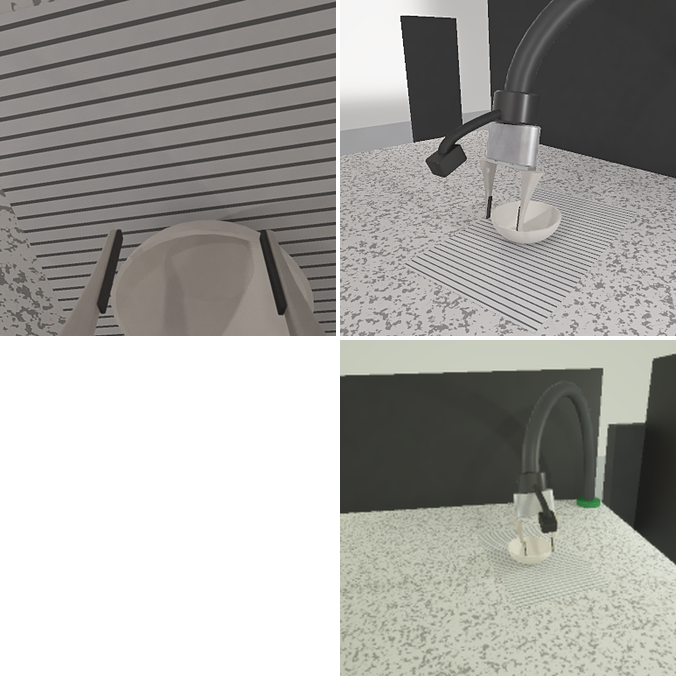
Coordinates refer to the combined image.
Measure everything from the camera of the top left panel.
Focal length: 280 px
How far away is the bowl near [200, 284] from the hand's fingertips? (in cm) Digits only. 8.9
